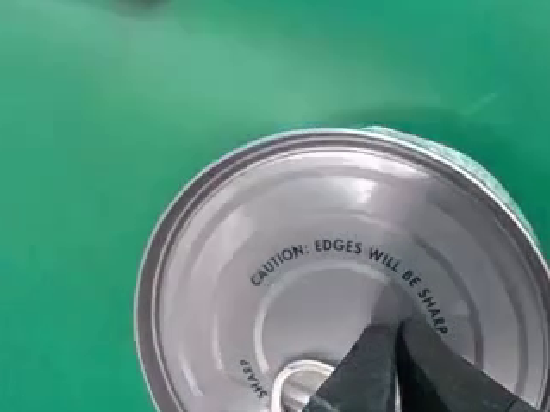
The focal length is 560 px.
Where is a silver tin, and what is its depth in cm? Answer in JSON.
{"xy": [343, 230], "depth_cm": 10.7}
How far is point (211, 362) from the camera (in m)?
0.119
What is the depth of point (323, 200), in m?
0.106
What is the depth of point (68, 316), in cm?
12.3
